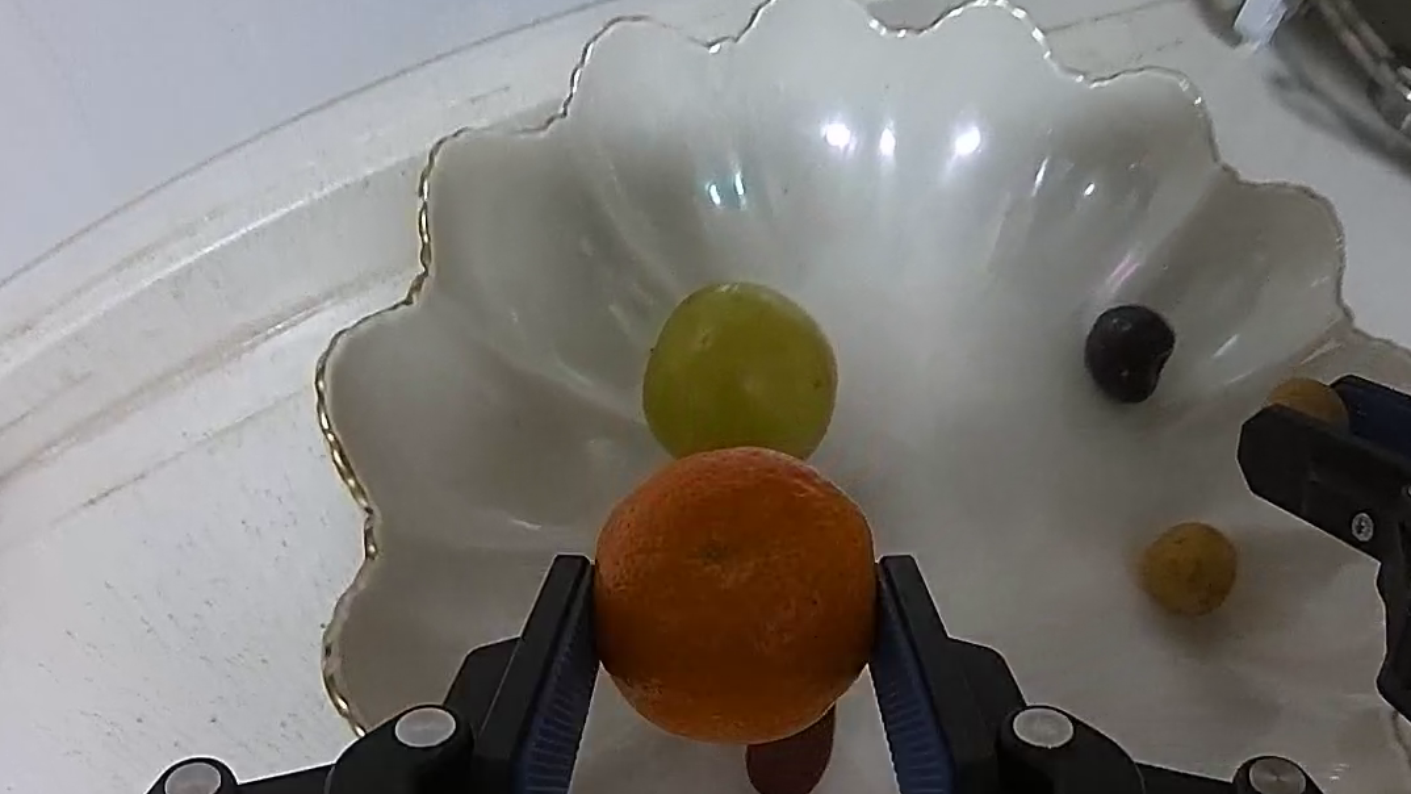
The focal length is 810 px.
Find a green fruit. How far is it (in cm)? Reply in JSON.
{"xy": [741, 366], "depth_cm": 18.4}
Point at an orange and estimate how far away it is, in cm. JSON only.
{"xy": [736, 593], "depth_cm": 10.3}
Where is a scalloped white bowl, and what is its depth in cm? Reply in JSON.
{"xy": [505, 162], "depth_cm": 19.3}
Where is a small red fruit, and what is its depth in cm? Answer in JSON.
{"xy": [791, 761], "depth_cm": 16.7}
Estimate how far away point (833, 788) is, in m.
0.172
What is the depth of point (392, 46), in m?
0.204
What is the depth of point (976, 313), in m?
0.244
